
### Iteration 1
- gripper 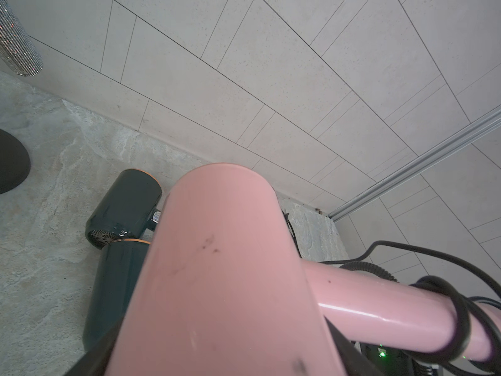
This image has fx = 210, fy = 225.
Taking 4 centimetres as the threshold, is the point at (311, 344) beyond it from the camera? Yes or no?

yes

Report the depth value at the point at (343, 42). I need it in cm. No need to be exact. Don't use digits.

forty-five centimetres

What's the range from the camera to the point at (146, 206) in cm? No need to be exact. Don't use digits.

twenty-nine centimetres

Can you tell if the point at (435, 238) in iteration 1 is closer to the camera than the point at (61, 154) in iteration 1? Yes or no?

no

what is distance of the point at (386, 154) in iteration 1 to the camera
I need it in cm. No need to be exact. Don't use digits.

seventy-two centimetres


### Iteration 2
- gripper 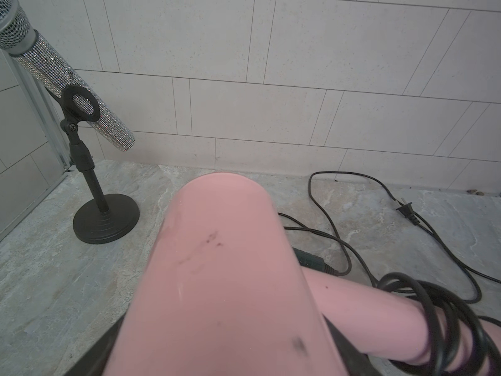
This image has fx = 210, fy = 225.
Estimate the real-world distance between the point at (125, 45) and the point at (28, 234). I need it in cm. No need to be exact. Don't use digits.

thirty-seven centimetres


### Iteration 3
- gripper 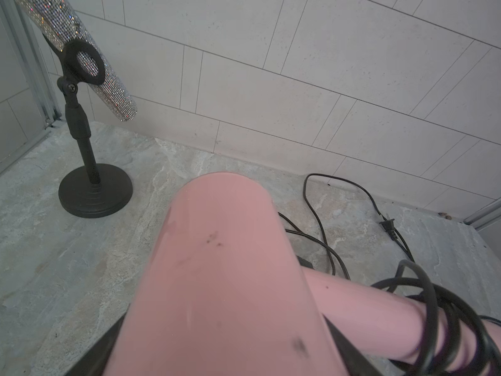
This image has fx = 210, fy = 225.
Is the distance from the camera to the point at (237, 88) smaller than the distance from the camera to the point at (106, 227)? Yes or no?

no

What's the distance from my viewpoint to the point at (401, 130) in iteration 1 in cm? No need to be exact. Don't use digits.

sixty-six centimetres

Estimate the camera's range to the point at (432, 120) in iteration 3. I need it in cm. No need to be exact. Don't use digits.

fifty-one centimetres

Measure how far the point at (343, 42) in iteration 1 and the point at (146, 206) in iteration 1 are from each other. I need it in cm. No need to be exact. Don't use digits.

forty-seven centimetres

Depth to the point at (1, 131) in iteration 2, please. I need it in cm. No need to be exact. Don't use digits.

thirty-five centimetres

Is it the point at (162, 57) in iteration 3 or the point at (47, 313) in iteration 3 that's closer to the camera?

the point at (47, 313) in iteration 3

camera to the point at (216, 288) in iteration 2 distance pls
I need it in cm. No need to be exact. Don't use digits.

seven centimetres

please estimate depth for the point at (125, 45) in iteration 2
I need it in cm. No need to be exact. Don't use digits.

forty centimetres

